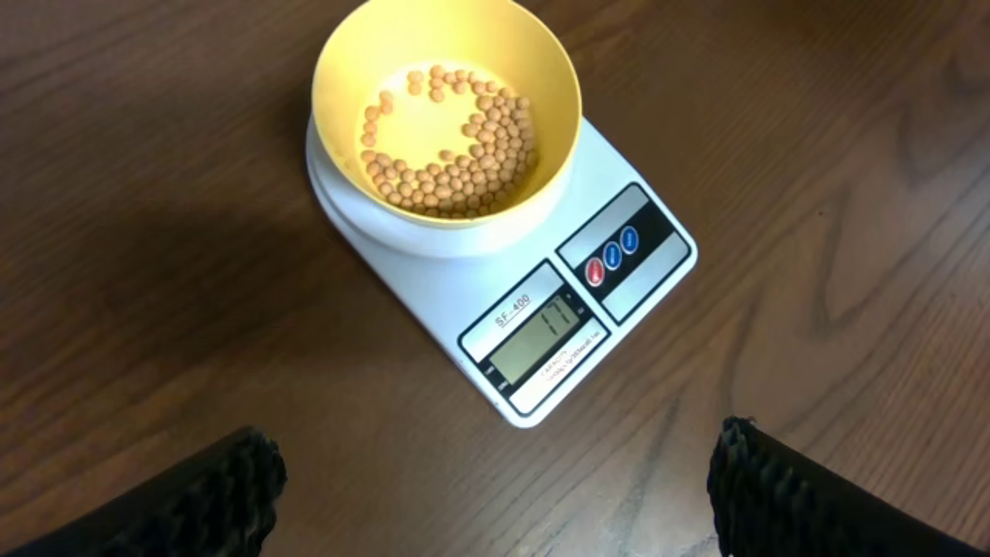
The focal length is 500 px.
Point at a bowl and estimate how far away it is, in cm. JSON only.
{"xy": [483, 37], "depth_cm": 25.4}
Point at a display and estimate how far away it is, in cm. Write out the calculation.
Location: (551, 324)
Opposite edges: (501, 371), (568, 306)
Apparent size = √((568 - 501)² + (371 - 306)²) = 93 px
Actual size ≈ 5.1 cm
Distance = focal length × actual size / apparent size = 500 × 5.1 / 93 = 27.4 cm
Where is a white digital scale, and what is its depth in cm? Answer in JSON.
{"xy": [528, 302], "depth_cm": 26.8}
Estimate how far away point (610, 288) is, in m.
0.280
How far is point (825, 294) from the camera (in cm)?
31.8
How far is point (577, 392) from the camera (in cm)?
28.1
